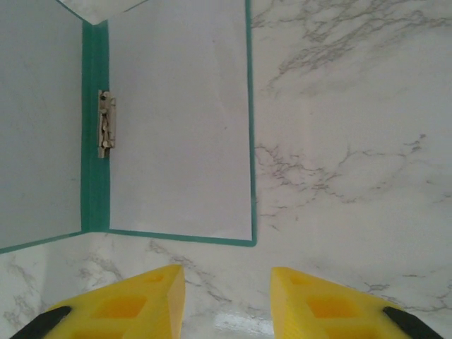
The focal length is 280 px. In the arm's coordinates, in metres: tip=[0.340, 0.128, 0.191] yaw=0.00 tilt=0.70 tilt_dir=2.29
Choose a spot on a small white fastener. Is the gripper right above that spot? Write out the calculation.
Small white fastener: pixel (106, 124)
Spot straight below the gripper: (323, 226)
Offset right in the image ≈ -0.284 m
Offset up in the image ≈ 0.123 m
Image right, in the arm's axes = (cos(yaw), sin(yaw)) = (cos(0.00), sin(0.00)) = (1.000, 0.000)
Image up, in the arm's axes = (-sin(yaw), cos(yaw)) = (0.000, 1.000)
Move = offset right · image right + offset up · image up = -0.284 · (1.000, 0.000) + 0.123 · (0.000, 1.000) = (-0.284, 0.123) m
Goal = tip + move = (0.340, 0.128) + (-0.284, 0.123) = (0.056, 0.251) m
Distance to move = √((-0.284)² + 0.123²) = 0.309 m
Lined up (within 0.02 m)? 0.309 ≥ 0.02, so no
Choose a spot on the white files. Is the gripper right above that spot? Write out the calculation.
White files: pixel (180, 120)
Spot straight below the gripper: (323, 226)
Offset right in the image ≈ -0.159 m
Offset up in the image ≈ 0.114 m
Image right, in the arm's axes = (cos(yaw), sin(yaw)) = (cos(0.00), sin(0.00)) = (1.000, 0.000)
Image up, in the arm's axes = (-sin(yaw), cos(yaw)) = (0.000, 1.000)
Move = offset right · image right + offset up · image up = -0.159 · (1.000, 0.000) + 0.114 · (0.000, 1.000) = (-0.159, 0.114) m
Goal = tip + move = (0.340, 0.128) + (-0.159, 0.114) = (0.181, 0.242) m
Distance to move = √((-0.159)² + 0.114²) = 0.196 m
Lined up (within 0.02 m)? 0.196 ≥ 0.02, so no
